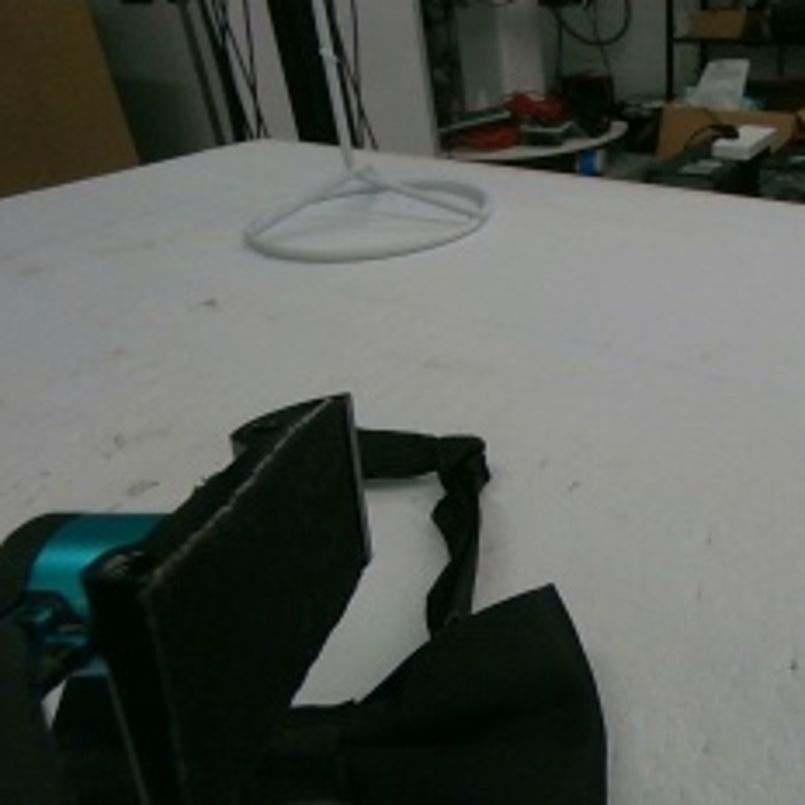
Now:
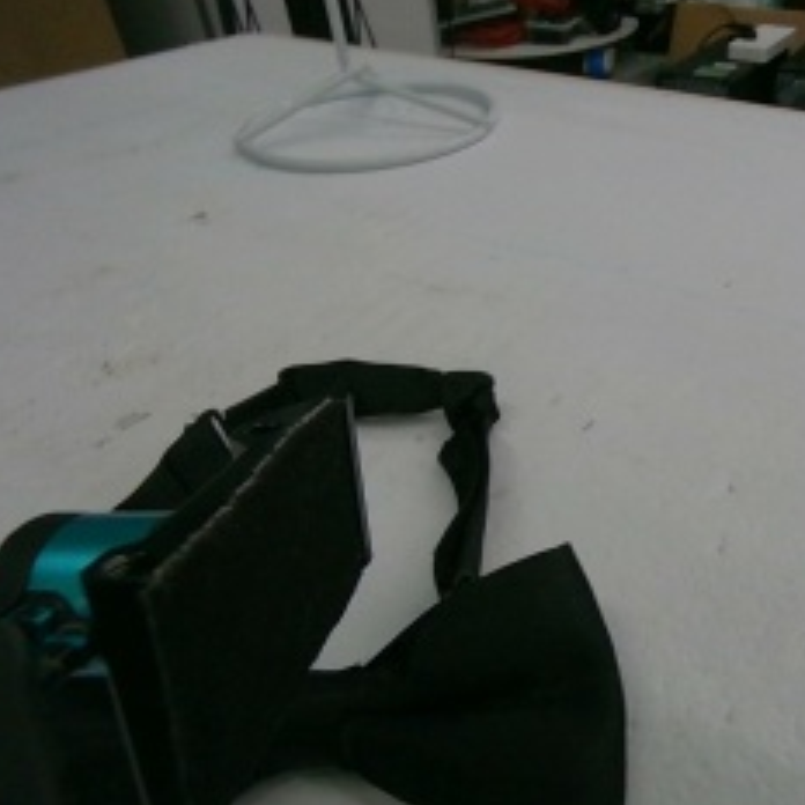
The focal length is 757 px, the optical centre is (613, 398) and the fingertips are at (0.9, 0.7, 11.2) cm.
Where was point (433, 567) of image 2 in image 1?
[426, 610]
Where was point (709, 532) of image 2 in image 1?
[687, 580]
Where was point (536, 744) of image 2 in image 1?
[521, 770]
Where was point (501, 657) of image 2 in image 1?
[489, 687]
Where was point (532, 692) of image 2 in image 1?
[518, 720]
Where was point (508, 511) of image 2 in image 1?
[497, 564]
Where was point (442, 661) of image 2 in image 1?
[433, 692]
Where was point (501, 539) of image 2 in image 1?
[490, 588]
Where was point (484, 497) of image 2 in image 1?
[474, 550]
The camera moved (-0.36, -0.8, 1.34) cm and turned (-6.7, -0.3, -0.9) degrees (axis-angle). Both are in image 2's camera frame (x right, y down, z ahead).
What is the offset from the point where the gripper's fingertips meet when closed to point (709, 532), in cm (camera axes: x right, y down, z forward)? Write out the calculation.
In image 1: (687, 580)
Lens distortion: small
Without the rotation = (687, 580) rotated by (6.7, 0.3, 0.9) degrees = (687, 490)
Parallax in y = 490 − 532 = -42 px
Pixels from centre = 490 − 398 = 92 px
Depth = (focal length × move down − pixels from centre × move ahead) / parallax = (757 × (-0.8) − 92 × 1.34) / (-42) = (-605.6 − 123.28) / (-42) = -728.88 / (-42) = 17.4 cm
Right of the camera = (x − centre x) × depth / focal length = (709 − 613) × 17.4 / 757 = 2.2 cm
Down from the camera = (y − centre y) × depth / focal length = (532 − 398) × 17.4 / 757 = 3.1 cm
Offset = (right, down, depth) − fingertips = (2.2, 3.1, 17.4) − (0.9, 0.7, 11.2) = (1.3, 2.4, 6.2) cm
Between the fingers? no
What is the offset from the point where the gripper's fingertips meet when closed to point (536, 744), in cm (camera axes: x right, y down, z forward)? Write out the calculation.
In image 1: (521, 770)
Lens distortion: small
Without the rotation = (521, 770) rotated by (6.7, 0.3, 0.9) degrees = (524, 664)
Parallax in y = 664 − 744 = -80 px
Pixels from centre = 664 − 398 = 266 px
Depth = (focal length × move down − pixels from centre × move ahead) / parallax = (757 × (-0.8) − 266 × 1.34) / (-80) = (-605.6 − 356.44) / (-80) = -962.04 / (-80) = 12.0 cm
Right of the camera = (x − centre x) × depth / focal length = (536 − 613) × 12.0 / 757 = -1.2 cm
Down from the camera = (y − centre y) × depth / focal length = (744 − 398) × 12.0 / 757 = 5.5 cm
Offset = (right, down, depth) − fingertips = (-1.2, 5.5, 12.0) − (0.9, 0.7, 11.2) = (-2.1, 4.8, 0.8) cm
Between the fingers? no
